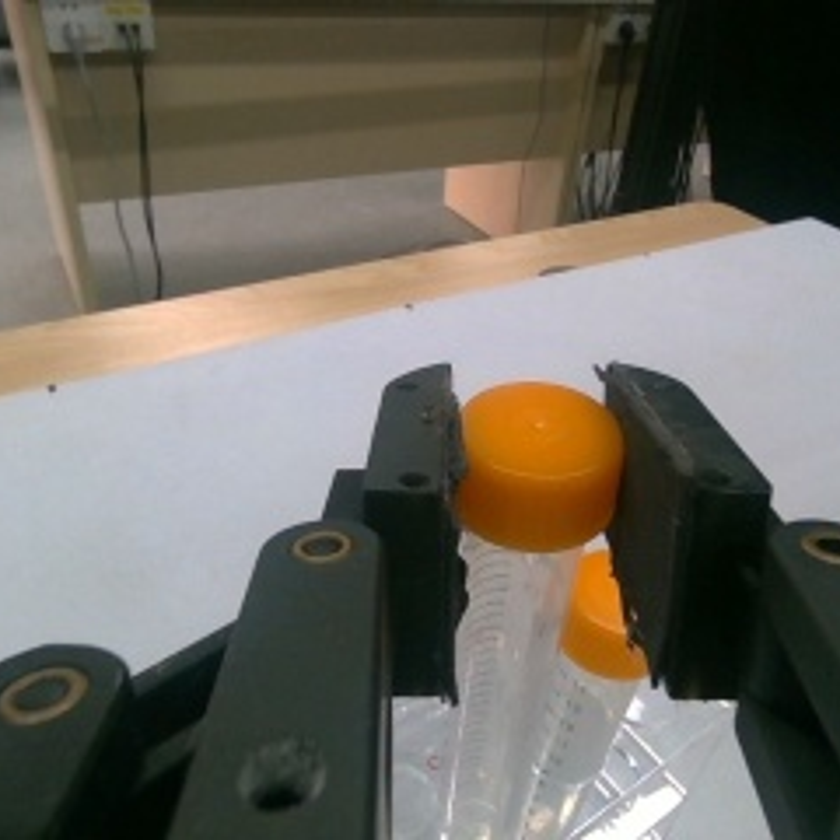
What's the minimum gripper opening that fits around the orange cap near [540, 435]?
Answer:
19 mm.
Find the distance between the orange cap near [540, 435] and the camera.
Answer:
97 mm.
